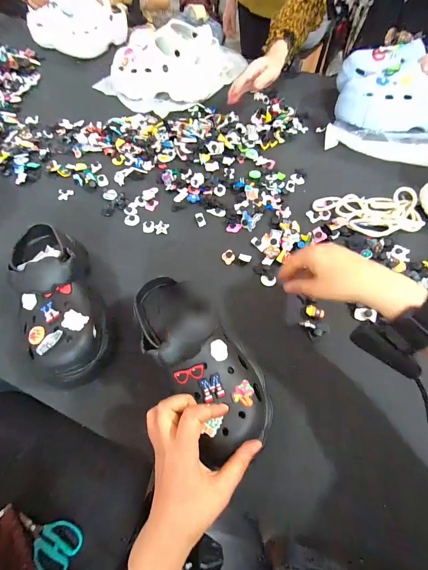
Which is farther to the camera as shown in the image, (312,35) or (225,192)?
(312,35)

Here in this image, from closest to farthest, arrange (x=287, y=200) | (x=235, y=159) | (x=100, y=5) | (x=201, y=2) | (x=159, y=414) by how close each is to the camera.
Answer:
(x=159, y=414)
(x=287, y=200)
(x=235, y=159)
(x=100, y=5)
(x=201, y=2)

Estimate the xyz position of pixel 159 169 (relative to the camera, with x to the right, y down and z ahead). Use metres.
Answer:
(-0.118, -0.247, 0.568)

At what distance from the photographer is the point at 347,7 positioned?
0.693m

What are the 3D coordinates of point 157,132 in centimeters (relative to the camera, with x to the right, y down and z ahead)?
(-12.9, -34.8, 60.2)

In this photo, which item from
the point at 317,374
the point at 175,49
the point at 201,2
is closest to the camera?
the point at 317,374

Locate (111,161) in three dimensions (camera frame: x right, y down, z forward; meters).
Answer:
(-0.227, -0.272, 0.584)

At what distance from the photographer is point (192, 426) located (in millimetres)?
250

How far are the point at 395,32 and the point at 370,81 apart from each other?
0.303 m

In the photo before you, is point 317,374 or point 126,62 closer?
point 317,374

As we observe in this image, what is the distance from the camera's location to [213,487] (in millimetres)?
243

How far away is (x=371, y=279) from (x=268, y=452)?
261mm

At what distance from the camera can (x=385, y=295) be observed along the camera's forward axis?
0.861 feet

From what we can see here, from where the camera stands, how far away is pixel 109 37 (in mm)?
801

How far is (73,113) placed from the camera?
0.674 metres

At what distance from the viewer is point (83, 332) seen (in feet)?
1.088

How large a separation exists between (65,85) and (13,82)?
0.138 metres

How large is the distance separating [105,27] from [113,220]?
27.80 inches

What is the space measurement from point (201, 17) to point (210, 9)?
0.154 metres

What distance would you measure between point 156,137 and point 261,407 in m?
0.589

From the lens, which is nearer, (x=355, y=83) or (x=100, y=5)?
(x=355, y=83)

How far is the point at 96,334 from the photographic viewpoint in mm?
343

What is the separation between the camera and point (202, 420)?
25.6cm
